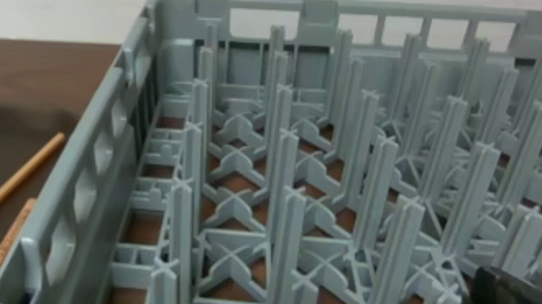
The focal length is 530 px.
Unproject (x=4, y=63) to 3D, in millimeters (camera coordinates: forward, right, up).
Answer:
(542, -291, 97)

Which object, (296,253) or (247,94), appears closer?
(296,253)

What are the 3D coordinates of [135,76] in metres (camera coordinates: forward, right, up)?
(0.370, -0.097, 0.054)

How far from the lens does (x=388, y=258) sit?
0.27 m

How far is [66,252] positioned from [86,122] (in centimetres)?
7.0

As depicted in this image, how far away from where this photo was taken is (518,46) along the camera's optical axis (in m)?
0.49

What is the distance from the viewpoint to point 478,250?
1.138 ft

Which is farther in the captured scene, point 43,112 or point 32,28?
point 32,28

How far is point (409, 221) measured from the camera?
0.26m

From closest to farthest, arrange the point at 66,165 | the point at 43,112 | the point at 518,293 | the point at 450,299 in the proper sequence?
the point at 518,293 → the point at 450,299 → the point at 66,165 → the point at 43,112

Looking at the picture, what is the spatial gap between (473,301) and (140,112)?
1.049 ft

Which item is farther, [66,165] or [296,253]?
[296,253]

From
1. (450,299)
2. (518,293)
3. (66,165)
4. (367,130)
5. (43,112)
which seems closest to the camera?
(518,293)

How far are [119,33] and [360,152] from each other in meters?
0.36

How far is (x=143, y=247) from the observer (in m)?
0.32

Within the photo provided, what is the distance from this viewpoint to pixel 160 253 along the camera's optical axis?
315 millimetres

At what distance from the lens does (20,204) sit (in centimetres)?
35.2

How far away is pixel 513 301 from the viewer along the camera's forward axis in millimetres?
90

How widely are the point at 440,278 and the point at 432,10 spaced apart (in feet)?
0.81

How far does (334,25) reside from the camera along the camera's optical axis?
0.48 m

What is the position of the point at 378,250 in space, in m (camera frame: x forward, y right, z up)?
(0.339, 0.063, -0.059)

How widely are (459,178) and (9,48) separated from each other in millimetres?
486

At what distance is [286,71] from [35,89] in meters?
0.25
